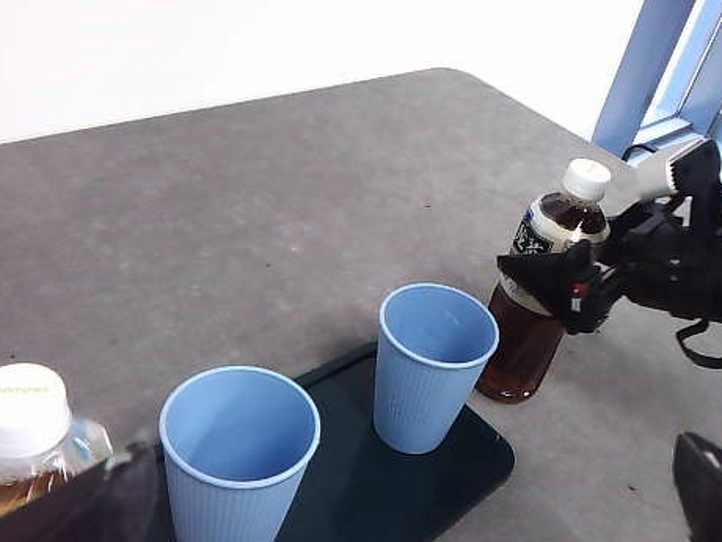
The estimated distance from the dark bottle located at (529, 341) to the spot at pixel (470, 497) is 13.0 cm.
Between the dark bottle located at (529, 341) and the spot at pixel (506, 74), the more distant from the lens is the spot at pixel (506, 74).
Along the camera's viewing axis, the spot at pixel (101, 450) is 28.9 cm out.
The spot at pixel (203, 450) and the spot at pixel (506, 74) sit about 111.3 cm from each other.
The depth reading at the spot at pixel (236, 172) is 80.8 cm.
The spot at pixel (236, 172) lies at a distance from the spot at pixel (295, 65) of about 24.0 cm.
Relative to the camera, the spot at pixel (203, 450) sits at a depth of 42.4 cm.
